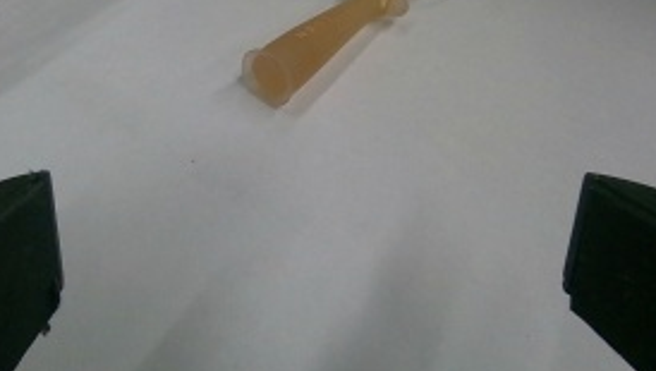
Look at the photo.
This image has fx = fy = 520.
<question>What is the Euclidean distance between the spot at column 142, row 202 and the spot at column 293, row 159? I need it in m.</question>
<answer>0.049</answer>
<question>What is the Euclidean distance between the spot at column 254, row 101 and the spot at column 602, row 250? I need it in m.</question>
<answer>0.120</answer>
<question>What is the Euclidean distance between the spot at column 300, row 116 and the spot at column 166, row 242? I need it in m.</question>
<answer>0.065</answer>
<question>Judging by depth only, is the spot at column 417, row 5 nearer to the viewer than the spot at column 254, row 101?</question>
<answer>No.</answer>
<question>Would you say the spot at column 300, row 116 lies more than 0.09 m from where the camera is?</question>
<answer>Yes.</answer>
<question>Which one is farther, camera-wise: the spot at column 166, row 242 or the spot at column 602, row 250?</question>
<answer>spot at column 166, row 242</answer>
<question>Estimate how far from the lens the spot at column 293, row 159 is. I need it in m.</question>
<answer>0.165</answer>
